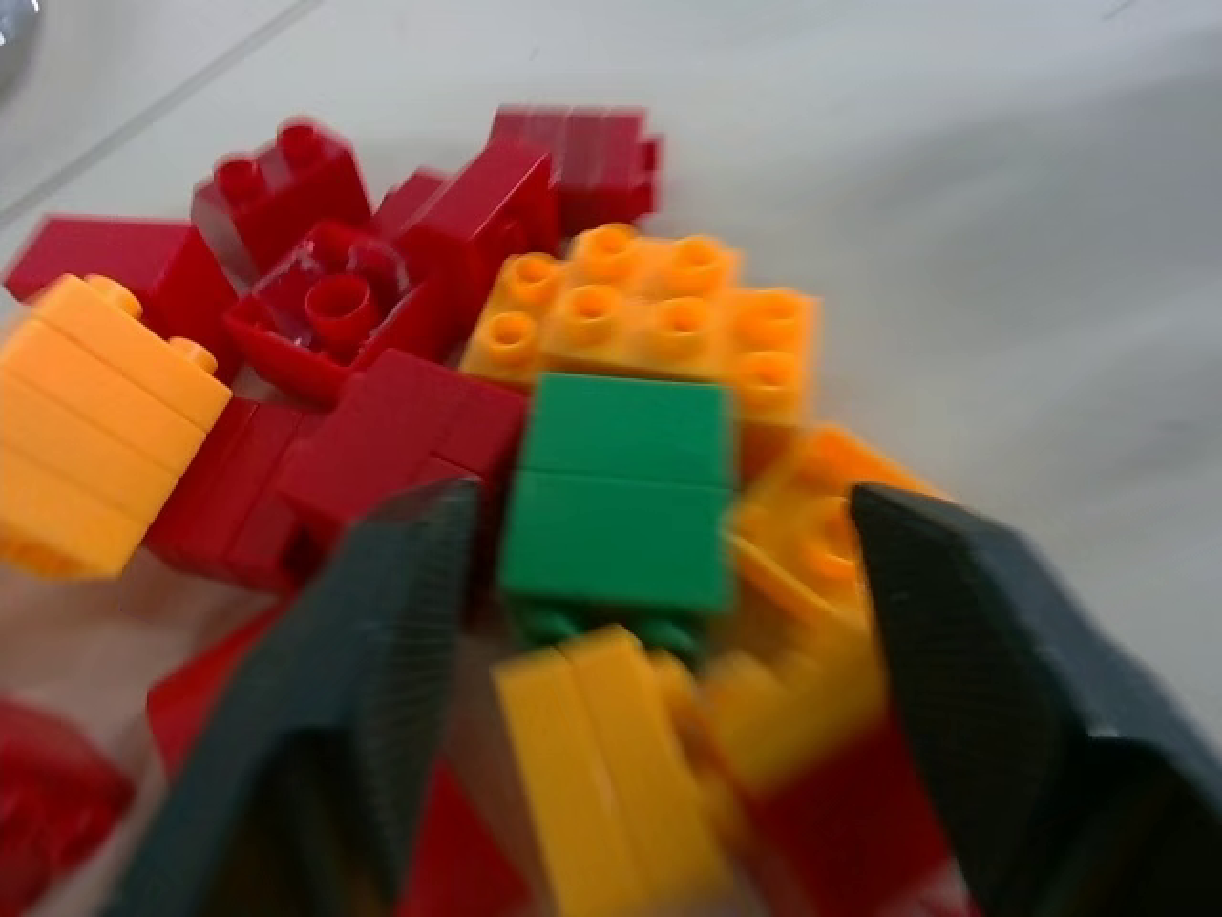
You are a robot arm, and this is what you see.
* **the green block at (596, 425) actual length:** 3.3 cm
